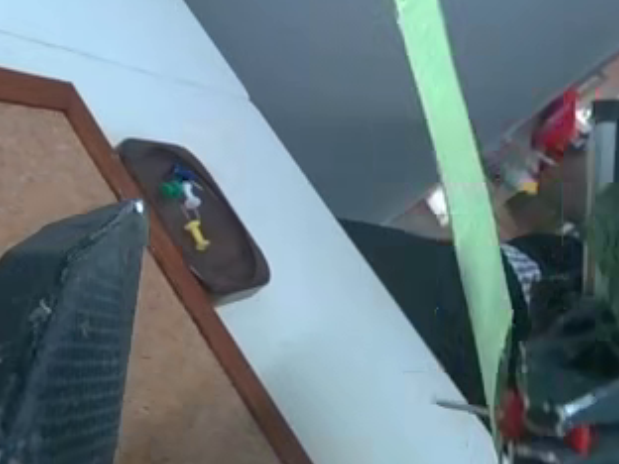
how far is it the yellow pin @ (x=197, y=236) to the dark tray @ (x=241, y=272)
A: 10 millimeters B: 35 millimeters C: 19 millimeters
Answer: B
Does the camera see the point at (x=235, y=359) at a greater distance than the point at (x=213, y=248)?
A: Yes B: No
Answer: B
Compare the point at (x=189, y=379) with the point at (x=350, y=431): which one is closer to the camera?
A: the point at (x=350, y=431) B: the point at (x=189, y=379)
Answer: B
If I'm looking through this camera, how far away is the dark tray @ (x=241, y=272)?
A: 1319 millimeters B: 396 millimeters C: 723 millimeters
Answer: B
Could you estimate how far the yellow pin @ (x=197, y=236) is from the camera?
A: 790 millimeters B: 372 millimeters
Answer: B
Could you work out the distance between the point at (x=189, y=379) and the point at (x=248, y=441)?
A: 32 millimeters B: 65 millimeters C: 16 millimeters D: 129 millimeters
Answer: A
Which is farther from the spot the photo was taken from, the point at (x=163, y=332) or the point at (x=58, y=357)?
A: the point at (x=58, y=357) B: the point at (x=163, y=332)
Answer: B
